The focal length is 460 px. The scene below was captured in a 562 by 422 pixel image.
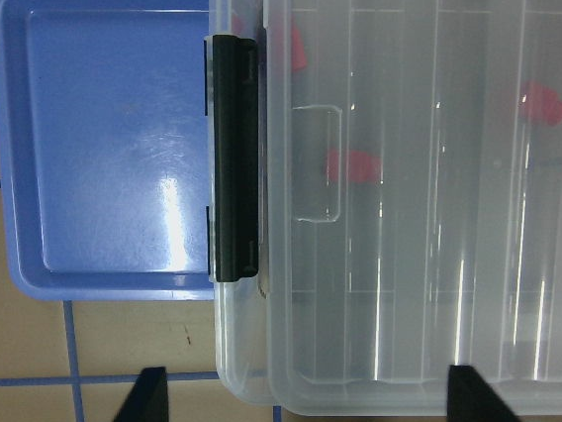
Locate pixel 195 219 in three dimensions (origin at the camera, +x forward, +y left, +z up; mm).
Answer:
(509, 95, -9)

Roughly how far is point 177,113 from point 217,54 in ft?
0.611

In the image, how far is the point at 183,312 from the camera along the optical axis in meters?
0.529

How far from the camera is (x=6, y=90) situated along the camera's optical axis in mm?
462

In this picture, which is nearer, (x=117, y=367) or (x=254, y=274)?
(x=254, y=274)

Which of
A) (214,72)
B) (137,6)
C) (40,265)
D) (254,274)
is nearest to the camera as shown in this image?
(214,72)

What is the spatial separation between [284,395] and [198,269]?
0.206m

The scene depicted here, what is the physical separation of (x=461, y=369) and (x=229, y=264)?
8.63 inches

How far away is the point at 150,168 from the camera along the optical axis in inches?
19.65

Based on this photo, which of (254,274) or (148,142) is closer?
(254,274)

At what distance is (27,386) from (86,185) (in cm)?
25.6

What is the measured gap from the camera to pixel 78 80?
0.483 meters

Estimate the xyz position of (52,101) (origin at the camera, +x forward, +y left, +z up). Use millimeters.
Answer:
(486, 244, 117)

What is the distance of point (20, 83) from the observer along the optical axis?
0.474 meters

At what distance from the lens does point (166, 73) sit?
0.484 meters

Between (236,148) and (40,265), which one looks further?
(40,265)

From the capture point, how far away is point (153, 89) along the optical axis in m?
0.486

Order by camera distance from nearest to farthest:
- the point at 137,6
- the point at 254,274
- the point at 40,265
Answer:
1. the point at 254,274
2. the point at 137,6
3. the point at 40,265

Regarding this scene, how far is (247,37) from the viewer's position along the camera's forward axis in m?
0.339

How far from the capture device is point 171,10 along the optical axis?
1.548 ft

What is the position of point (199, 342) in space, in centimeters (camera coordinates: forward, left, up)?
(53.5, 9.5, -15.3)

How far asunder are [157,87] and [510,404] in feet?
1.409

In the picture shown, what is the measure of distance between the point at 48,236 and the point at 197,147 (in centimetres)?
19.5
